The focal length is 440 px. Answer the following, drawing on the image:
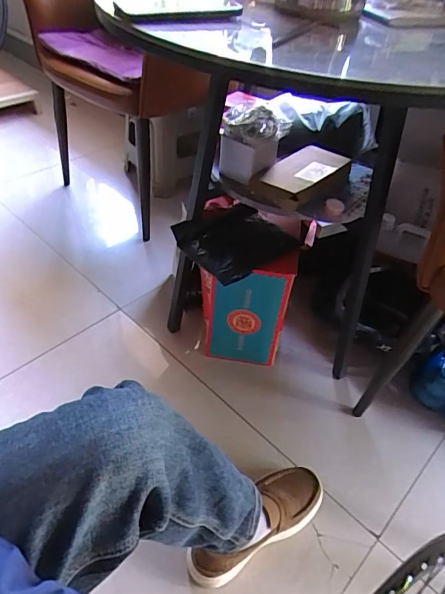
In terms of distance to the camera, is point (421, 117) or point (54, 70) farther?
point (54, 70)

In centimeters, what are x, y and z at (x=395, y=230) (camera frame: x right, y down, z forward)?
(42.9, -16.5, 108.3)

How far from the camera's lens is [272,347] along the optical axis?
0.98 m

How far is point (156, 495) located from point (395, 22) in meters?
0.68

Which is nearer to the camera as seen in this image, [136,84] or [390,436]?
[390,436]

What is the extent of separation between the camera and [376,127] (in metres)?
0.90

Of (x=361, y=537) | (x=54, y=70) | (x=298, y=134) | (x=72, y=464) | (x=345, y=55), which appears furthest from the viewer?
(x=54, y=70)

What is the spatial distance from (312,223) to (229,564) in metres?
0.73

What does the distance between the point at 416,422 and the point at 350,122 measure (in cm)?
65.4

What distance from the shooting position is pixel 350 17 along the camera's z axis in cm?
56.2

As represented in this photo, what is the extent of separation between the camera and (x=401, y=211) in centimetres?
107.4

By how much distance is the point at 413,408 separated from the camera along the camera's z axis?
97.0cm

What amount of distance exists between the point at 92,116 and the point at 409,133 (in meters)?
1.51

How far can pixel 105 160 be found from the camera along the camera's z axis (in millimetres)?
1731

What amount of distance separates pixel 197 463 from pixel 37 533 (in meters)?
0.17

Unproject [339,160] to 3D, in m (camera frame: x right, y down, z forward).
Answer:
(0.217, -0.254, 0.813)

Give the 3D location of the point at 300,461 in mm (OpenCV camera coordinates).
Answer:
(156, 331, 878)

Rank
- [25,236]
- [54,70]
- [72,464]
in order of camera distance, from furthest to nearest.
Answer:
1. [25,236]
2. [54,70]
3. [72,464]

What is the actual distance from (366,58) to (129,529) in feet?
2.49

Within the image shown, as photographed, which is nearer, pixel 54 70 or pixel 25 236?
pixel 54 70

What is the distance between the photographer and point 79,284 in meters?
1.23

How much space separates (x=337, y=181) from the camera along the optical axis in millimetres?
826

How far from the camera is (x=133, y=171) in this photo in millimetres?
1587
